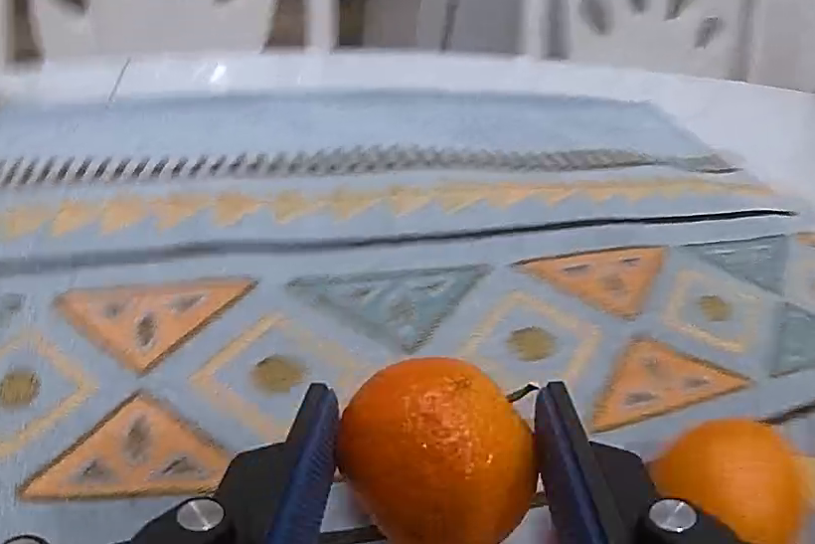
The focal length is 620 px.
How much jaw opening does the mandarin require? Around 0.036 m across.
Let me know the depth of the mandarin. The camera is 0.108 m from the mandarin.
